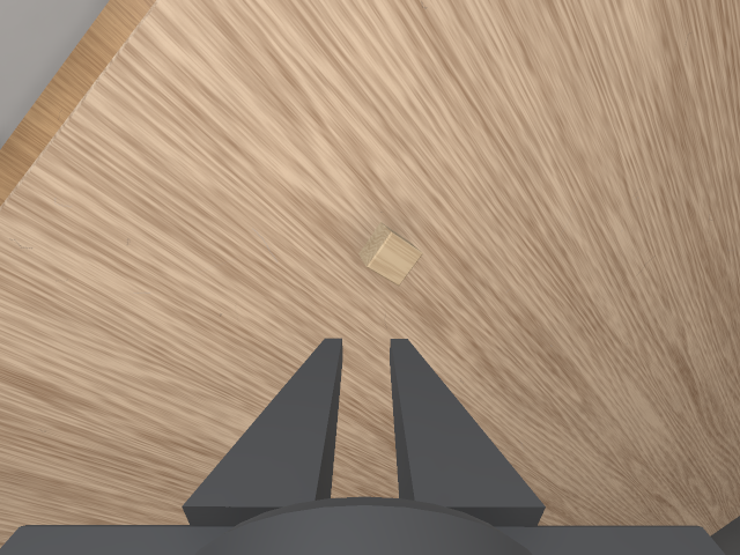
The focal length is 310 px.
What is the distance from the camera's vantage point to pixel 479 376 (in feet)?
1.00

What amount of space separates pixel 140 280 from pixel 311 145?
5.45 inches

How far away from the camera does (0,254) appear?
6.82 inches

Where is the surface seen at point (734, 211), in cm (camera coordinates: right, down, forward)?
(35.0, -6.4, 29.4)

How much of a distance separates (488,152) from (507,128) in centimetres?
1.9

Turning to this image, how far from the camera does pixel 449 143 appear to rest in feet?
0.68

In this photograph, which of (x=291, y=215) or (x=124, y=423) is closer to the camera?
(x=291, y=215)

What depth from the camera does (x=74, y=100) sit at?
0.67 meters

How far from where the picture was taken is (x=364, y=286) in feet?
0.77

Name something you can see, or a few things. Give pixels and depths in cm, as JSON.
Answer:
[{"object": "block", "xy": [390, 254], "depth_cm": 19.8}]

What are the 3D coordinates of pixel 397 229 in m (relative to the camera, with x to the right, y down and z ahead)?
(0.020, -0.035, 0.222)

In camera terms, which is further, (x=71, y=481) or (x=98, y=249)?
(x=71, y=481)

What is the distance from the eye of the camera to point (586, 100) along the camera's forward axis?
216mm

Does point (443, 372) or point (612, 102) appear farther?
point (443, 372)

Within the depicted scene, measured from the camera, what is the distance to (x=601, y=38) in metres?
0.20

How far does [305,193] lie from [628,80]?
0.24 meters

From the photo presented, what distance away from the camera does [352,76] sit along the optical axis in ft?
0.58

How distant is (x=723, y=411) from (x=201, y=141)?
0.73 m
